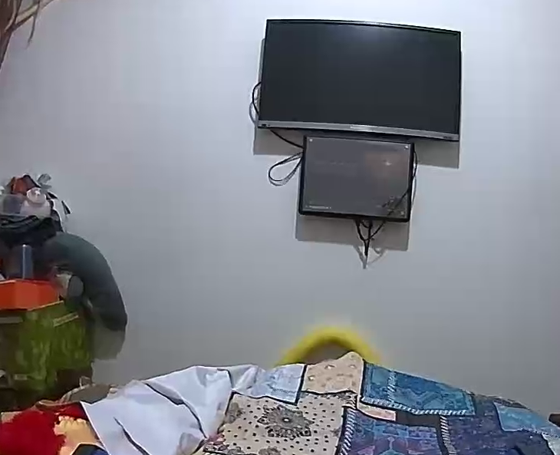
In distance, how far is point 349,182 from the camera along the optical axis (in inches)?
66.42

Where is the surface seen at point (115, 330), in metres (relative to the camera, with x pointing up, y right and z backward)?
(-0.411, -0.698, -1.863)

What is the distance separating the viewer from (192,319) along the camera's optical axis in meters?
1.86

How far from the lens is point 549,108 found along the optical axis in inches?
64.28

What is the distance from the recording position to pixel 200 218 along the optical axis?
6.065ft

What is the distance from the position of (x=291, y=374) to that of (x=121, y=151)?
129.4cm

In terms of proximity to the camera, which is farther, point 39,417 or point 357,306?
point 357,306

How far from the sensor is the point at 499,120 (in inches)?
65.64

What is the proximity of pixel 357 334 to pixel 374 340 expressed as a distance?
0.07 meters

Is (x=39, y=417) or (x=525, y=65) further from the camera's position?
(x=525, y=65)

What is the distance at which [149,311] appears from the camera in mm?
1885

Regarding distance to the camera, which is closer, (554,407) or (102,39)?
(554,407)

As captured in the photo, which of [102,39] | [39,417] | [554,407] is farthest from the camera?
[102,39]

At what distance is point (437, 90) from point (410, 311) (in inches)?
33.33

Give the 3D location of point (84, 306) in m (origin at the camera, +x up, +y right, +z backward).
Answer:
(-0.295, -0.797, -1.780)

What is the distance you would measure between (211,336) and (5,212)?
987mm

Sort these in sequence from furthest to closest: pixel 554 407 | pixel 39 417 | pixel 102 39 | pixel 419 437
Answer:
pixel 102 39 → pixel 554 407 → pixel 419 437 → pixel 39 417

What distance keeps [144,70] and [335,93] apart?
2.682 ft

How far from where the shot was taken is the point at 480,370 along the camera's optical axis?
1682 mm

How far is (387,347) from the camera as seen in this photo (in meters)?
1.74

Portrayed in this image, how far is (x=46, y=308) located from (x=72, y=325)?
17.5 cm

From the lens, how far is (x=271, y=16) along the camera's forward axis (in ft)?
5.92

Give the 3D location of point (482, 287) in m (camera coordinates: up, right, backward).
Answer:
(-0.210, 0.776, -1.683)
